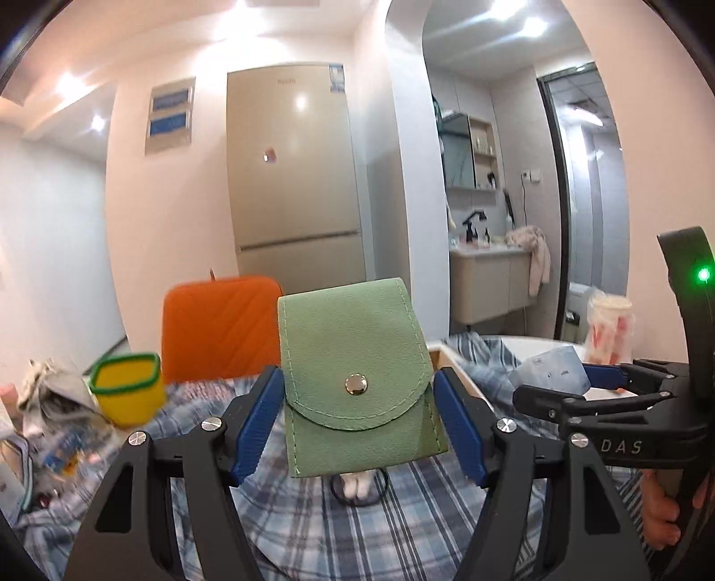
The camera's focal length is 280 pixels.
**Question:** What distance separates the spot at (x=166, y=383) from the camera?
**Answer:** Looks like 557 mm.

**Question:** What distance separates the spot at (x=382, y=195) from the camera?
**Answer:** Looks like 1441 mm.

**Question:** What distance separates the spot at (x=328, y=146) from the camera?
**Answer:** Looks like 991 mm.

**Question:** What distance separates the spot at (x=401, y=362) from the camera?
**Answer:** Looks like 122 mm.

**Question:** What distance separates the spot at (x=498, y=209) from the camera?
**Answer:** Looks like 1904 mm.

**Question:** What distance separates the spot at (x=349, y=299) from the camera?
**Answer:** Looks like 141 mm.

